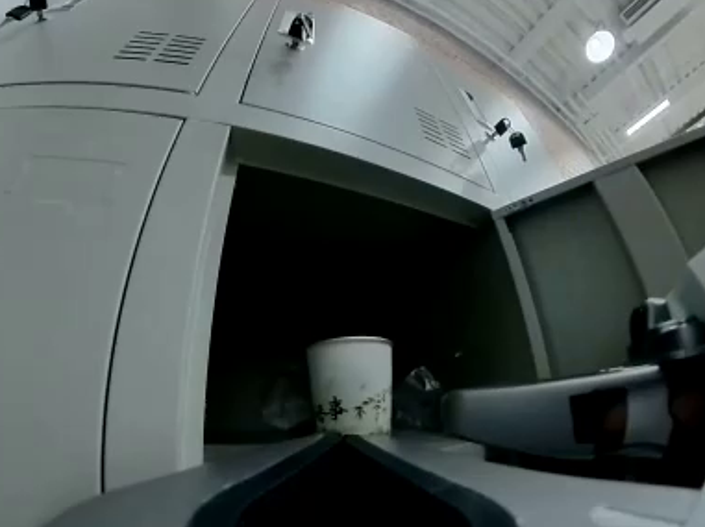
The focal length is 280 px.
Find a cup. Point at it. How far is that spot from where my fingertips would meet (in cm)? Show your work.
Where the fingertips would meet: at (350, 423), depth ≈ 11.0 cm
Cup: at (350, 383), depth ≈ 19.5 cm
Ahead = object depth − fingertip depth = 19.5 − 11.0 = 8.5 cm
Right of the fingertips ≈ 0.6 cm
Down from the fingertips ≈ 1.0 cm
Total distance = √(ahead² + right² + down²) = √(8.5² + 0.6² + 1.0²) = 8.6 cm
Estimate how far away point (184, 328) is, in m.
0.114
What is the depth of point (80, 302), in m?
0.097
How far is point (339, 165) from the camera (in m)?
0.201
